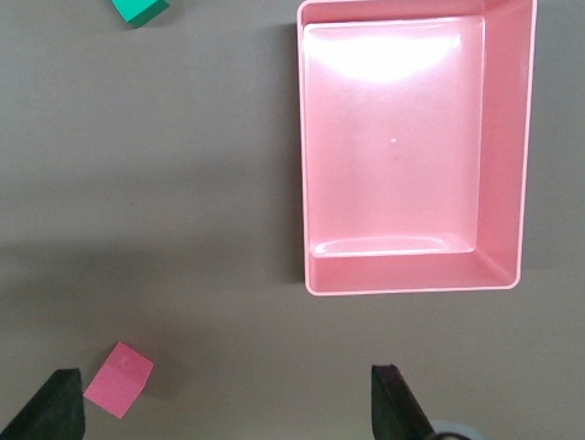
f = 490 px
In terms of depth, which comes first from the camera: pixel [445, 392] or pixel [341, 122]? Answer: pixel [341, 122]
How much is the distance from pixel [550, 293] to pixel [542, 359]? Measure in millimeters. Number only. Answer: 99
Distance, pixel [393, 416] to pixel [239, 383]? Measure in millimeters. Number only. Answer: 624
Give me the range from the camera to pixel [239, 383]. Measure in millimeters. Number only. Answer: 714
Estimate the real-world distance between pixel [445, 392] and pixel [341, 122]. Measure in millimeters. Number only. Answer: 414
